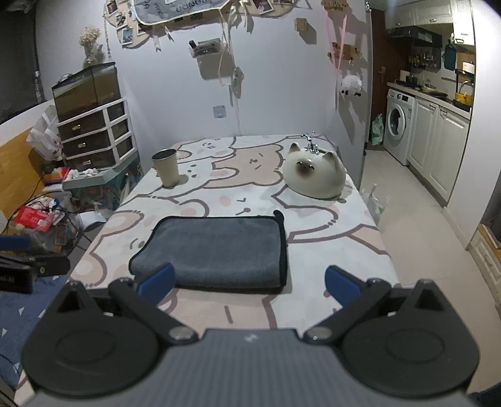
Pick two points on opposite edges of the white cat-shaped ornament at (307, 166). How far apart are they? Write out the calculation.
True span ~ 17.2 cm
Edge pixels: (286, 156), (344, 185)
Span in pixels = sqrt((344 - 286)**2 + (185 - 156)**2) = 65 px
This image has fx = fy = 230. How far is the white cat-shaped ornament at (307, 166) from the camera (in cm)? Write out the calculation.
Depth = focal length * true span / span in pixels = 230 * 17.2 / 65 = 60.9 cm
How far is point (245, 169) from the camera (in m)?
0.755
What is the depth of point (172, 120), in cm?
101.5
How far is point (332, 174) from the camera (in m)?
0.549
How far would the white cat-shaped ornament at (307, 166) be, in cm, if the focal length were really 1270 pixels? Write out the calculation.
Depth = focal length * true span / span in pixels = 1270 * 17.2 / 65 = 336.1 cm
